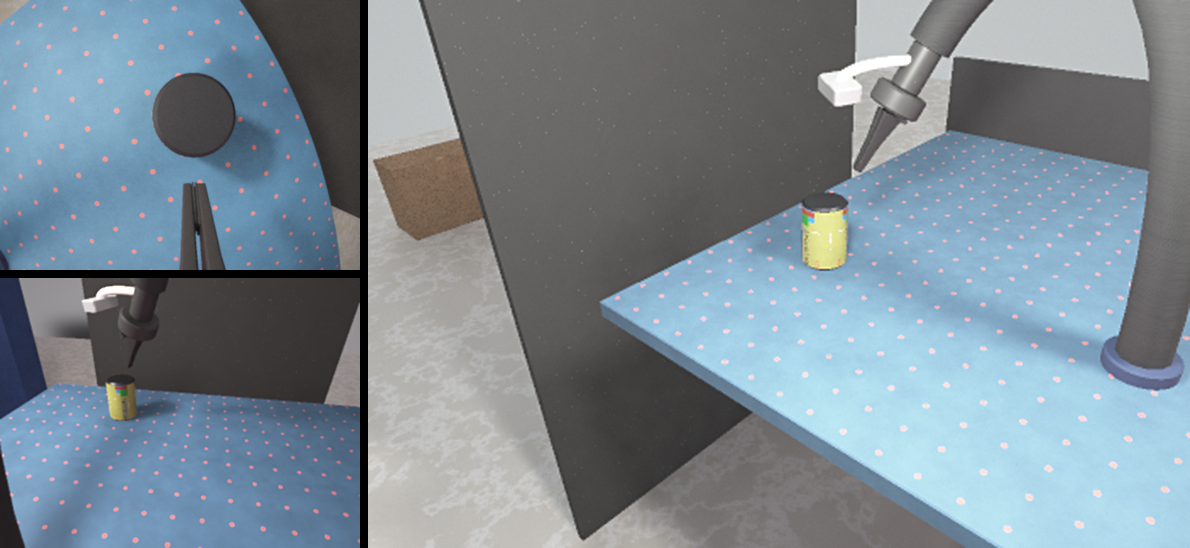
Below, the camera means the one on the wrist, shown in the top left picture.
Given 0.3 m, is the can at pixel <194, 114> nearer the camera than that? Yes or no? yes
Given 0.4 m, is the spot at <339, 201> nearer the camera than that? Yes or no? no
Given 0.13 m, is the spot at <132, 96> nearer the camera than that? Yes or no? no
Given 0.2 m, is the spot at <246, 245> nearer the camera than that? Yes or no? no
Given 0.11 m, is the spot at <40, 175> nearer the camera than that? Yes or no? no
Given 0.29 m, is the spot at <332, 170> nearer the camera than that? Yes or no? no
